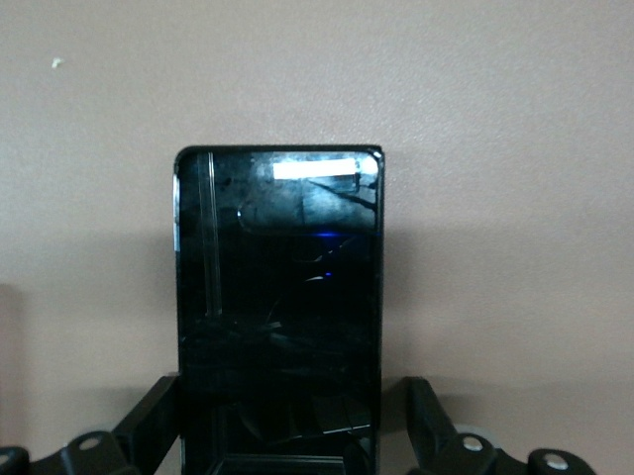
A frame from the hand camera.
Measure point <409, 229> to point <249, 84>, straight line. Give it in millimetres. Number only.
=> 76
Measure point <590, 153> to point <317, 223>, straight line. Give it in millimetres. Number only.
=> 98
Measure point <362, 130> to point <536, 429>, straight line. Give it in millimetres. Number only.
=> 129
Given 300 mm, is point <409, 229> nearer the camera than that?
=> yes
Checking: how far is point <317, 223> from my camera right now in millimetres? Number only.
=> 125
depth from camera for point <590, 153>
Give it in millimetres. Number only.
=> 132
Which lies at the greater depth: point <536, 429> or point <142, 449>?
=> point <536, 429>
